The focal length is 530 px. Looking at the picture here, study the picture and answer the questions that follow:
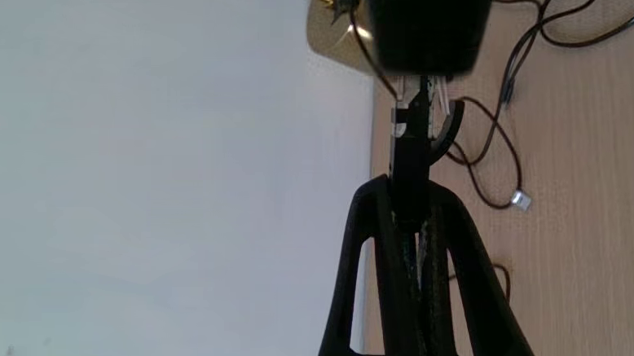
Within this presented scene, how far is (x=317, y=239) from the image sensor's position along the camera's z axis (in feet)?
1.889

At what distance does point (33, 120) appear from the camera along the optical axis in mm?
462

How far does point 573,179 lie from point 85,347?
412 millimetres

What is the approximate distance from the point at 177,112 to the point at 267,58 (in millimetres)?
127

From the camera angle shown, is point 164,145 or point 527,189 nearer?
point 527,189

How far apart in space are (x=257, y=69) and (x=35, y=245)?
0.280 meters

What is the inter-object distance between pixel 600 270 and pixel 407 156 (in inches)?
12.54

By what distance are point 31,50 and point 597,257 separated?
19.16 inches

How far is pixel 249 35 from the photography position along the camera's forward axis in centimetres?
59.5

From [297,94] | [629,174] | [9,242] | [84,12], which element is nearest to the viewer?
[629,174]

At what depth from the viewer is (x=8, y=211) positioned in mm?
434

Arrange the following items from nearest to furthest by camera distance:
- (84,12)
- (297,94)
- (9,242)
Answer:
1. (9,242)
2. (84,12)
3. (297,94)

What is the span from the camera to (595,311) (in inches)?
14.06

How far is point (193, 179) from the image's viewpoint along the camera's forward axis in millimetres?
518

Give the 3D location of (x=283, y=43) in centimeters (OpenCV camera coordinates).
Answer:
(-3.6, -15.1, 61.5)

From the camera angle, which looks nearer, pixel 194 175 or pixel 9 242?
pixel 9 242

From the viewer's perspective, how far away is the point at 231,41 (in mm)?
581

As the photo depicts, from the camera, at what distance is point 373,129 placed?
2.144 ft

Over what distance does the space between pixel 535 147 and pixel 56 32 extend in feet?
1.401

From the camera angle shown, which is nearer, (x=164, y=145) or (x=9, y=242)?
(x=9, y=242)

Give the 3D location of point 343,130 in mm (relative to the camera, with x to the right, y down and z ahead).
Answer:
(33, -55, 632)

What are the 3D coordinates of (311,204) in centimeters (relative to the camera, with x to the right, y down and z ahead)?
(-0.5, 3.0, 58.3)

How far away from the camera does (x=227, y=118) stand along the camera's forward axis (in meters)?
0.555
